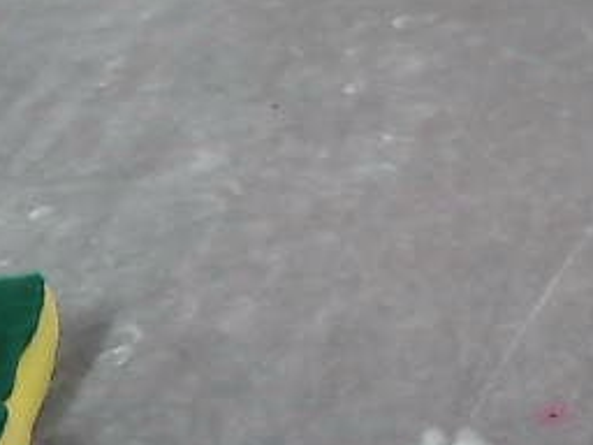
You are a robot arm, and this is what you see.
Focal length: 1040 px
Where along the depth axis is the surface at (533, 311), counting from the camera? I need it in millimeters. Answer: About 340mm from the camera.
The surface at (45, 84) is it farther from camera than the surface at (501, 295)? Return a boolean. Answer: True
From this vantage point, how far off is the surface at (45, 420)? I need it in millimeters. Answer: Looks like 355mm.
